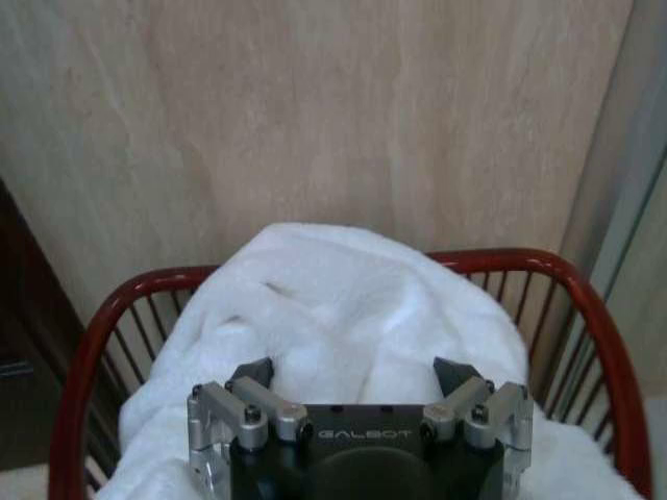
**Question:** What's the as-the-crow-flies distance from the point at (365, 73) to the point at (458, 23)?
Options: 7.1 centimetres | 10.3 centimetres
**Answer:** 7.1 centimetres

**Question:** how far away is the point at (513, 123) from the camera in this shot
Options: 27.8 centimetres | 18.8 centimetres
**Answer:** 27.8 centimetres

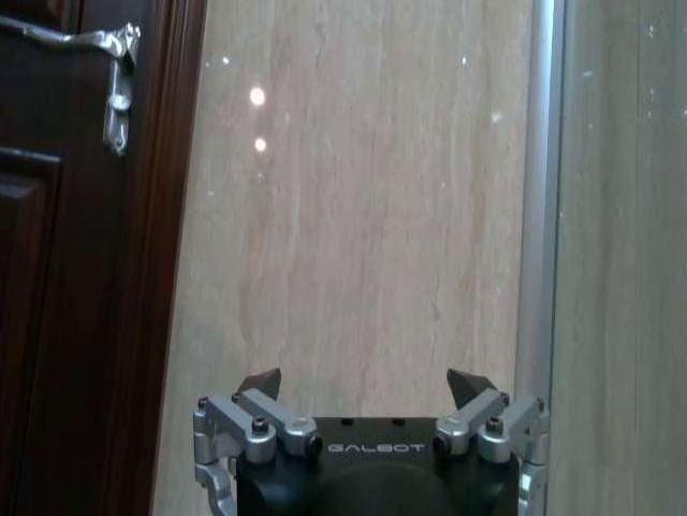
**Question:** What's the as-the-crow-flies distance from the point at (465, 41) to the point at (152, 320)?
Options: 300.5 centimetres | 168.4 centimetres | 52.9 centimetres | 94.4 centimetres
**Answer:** 52.9 centimetres

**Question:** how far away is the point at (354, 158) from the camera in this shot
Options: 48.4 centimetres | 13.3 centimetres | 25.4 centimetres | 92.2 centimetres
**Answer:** 48.4 centimetres

